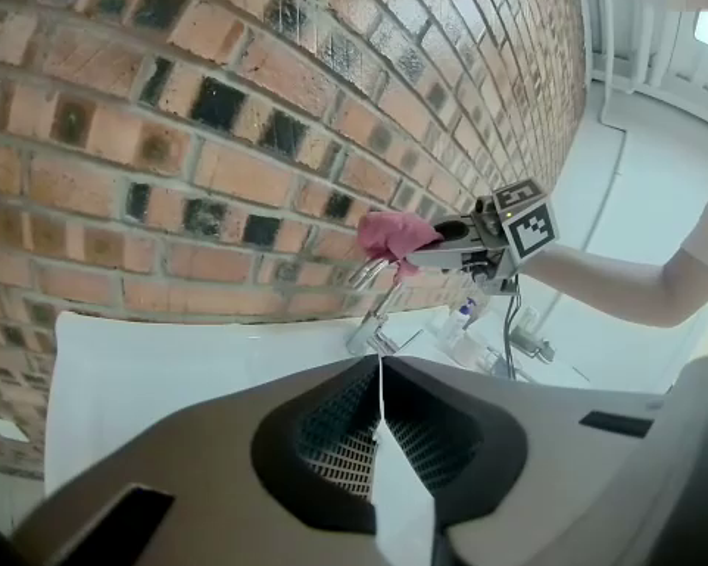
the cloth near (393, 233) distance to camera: 11.0 inches
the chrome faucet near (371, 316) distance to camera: 17.6 inches
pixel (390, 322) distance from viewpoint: 23.9 inches
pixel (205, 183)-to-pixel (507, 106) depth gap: 6.1 inches
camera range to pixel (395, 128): 10.9 inches
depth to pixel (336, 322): 19.1 inches
